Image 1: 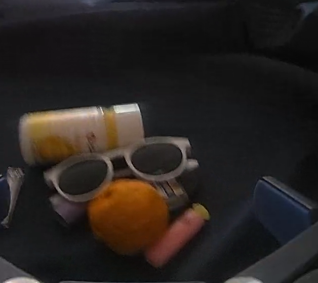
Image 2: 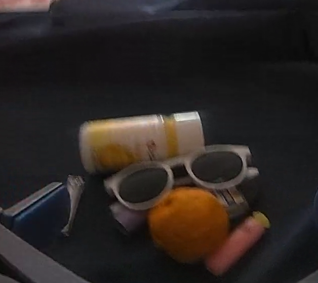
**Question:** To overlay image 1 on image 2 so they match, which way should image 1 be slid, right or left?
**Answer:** Right

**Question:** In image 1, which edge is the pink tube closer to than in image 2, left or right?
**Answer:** Left

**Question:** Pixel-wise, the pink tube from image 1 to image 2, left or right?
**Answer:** Right

